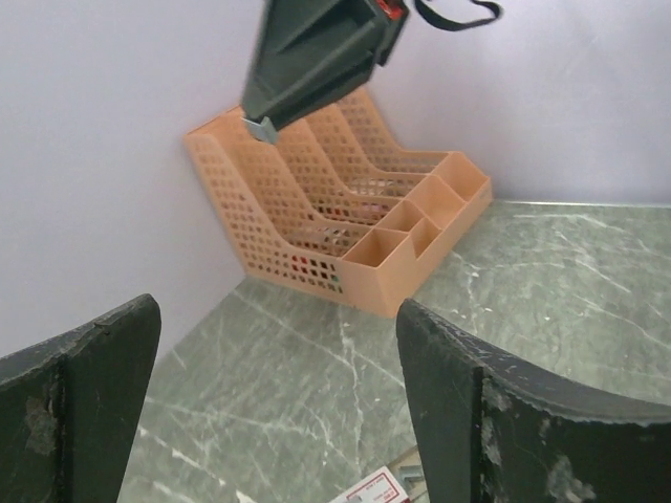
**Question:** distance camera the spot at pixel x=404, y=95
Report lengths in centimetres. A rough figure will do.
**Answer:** 83

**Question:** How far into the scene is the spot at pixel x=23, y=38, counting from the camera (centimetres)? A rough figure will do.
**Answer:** 51

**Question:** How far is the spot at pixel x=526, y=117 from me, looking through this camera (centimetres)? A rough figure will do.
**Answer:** 74

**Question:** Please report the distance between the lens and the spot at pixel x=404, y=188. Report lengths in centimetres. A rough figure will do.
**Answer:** 82

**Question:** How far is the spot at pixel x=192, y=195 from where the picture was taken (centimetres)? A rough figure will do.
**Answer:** 72

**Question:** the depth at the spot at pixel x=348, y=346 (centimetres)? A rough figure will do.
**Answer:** 61

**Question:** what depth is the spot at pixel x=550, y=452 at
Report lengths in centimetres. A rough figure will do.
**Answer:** 6

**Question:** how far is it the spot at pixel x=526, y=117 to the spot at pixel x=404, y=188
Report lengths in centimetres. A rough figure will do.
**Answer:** 22

